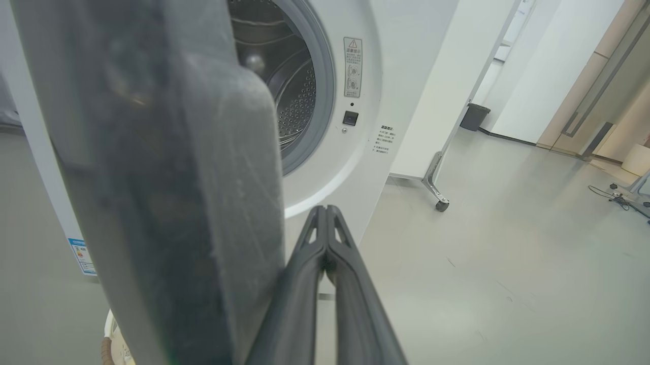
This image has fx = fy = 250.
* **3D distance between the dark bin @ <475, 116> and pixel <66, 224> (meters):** 3.730
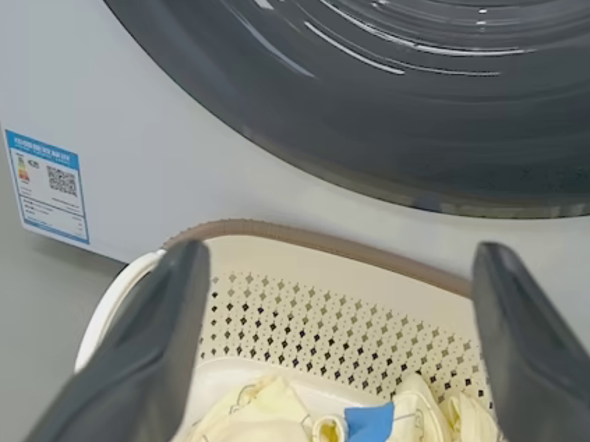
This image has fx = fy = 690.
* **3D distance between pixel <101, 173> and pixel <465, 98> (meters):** 0.306
